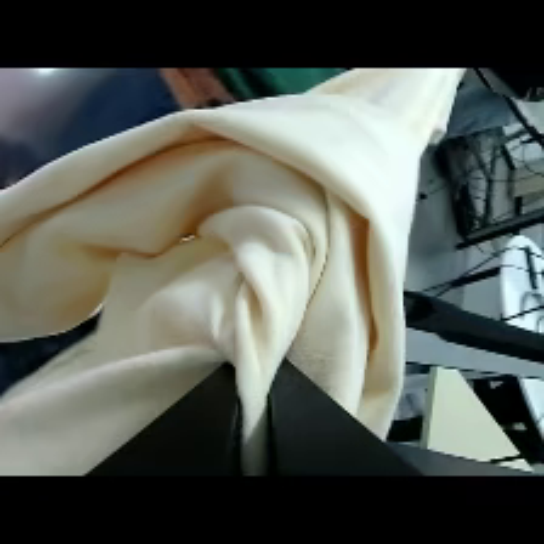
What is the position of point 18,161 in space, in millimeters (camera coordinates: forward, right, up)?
(509, -205, 105)

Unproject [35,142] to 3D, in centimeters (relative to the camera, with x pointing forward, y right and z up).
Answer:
(52.4, -19.6, 12.5)

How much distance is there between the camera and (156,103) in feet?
2.137

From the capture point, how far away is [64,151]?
1.792 ft

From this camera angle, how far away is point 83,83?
1.888ft

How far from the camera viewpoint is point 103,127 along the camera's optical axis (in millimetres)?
587

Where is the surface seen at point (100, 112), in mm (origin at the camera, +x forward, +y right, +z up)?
(588, -154, 170)

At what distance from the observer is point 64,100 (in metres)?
0.554

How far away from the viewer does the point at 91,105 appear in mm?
579

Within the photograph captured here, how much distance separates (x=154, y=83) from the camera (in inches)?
25.68

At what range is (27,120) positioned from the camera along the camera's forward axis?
20.53 inches

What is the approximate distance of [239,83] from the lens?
0.772m

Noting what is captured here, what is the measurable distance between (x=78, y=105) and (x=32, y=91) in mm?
48
